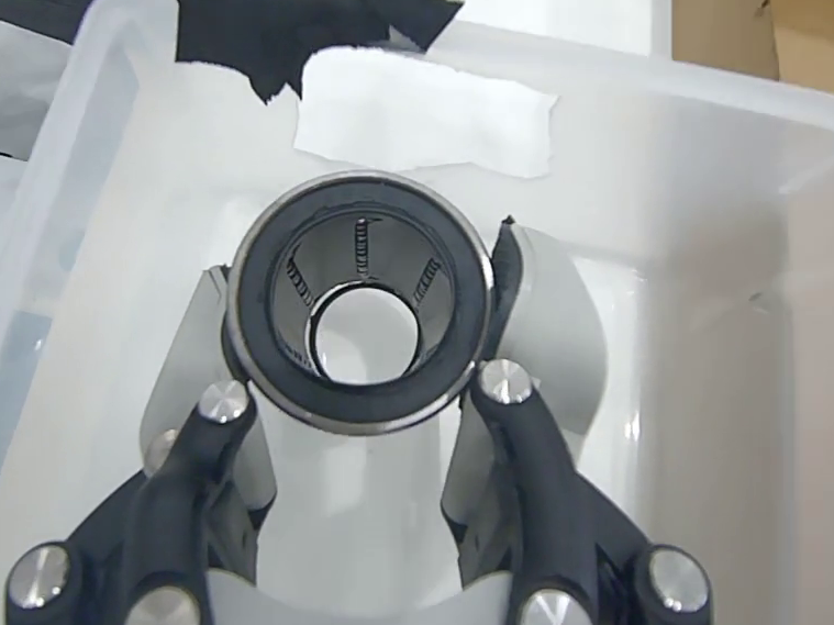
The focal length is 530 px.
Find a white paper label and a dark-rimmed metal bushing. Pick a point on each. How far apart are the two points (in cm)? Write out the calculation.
White paper label: pixel (421, 129), depth ≈ 15.5 cm
Dark-rimmed metal bushing: pixel (456, 309), depth ≈ 10.5 cm
Gap across the image ≈ 4.9 cm
Depth gap = 15.5 - 10.5 = 5.0 cm
Distance = √(gap across the image² + depth gap²) = √(4.9² + 5.0²) = 7.0 cm
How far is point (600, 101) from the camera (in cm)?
12.9
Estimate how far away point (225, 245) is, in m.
0.21
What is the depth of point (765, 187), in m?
0.14
